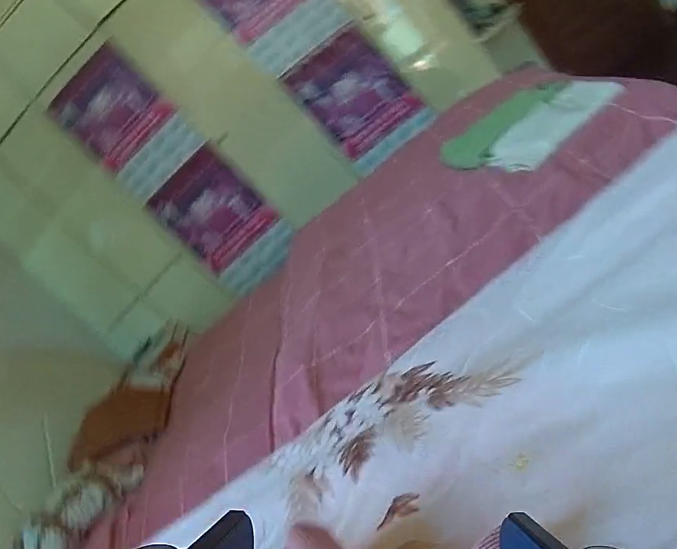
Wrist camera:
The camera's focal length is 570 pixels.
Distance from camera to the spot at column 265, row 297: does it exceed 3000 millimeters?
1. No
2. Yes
1

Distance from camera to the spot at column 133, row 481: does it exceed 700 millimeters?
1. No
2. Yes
2

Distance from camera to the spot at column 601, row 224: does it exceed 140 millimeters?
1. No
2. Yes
2

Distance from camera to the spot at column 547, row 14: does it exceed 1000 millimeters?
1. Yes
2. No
1

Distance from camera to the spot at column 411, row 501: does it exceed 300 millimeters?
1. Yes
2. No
2

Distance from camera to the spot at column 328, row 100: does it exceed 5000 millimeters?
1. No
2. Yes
1

